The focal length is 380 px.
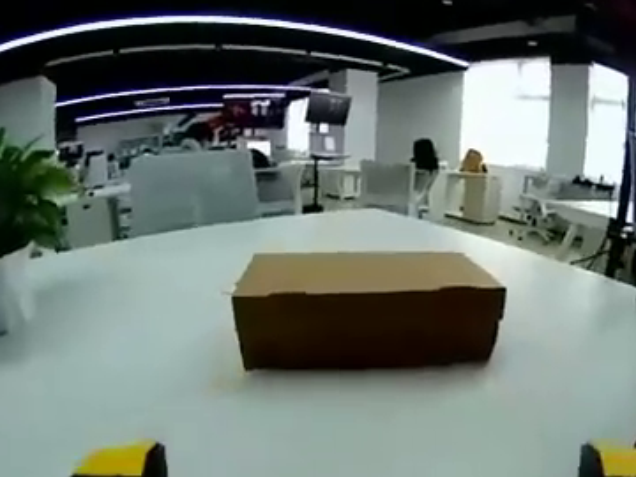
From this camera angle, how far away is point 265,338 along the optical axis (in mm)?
392

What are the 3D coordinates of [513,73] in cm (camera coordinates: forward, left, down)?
(496.8, -300.8, -279.5)

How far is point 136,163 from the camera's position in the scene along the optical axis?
117.2 cm

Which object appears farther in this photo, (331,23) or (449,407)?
(331,23)

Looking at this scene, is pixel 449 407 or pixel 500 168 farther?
pixel 500 168

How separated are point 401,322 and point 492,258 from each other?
537 millimetres

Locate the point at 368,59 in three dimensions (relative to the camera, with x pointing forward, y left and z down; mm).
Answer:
(5898, -781, -3155)

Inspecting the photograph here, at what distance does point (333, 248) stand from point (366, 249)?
0.081 m

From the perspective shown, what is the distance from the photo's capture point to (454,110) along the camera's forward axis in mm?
5903

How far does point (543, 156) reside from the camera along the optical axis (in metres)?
4.694

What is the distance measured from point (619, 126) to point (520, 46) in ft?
6.465

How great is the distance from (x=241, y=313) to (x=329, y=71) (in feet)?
22.456

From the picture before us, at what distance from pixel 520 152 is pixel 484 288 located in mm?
5648

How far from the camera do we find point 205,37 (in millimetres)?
4724

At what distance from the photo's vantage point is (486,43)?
4.899m

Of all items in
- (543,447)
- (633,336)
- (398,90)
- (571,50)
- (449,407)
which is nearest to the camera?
(543,447)

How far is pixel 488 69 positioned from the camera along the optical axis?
17.502 feet

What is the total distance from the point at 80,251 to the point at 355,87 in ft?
19.958

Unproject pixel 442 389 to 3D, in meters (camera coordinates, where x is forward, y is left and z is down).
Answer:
(0.354, -0.131, 0.159)

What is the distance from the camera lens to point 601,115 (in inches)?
150.89

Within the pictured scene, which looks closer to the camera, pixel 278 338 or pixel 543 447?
pixel 543 447

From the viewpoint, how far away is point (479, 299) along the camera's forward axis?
0.381 metres

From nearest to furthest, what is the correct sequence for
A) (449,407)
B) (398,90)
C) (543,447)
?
(543,447)
(449,407)
(398,90)
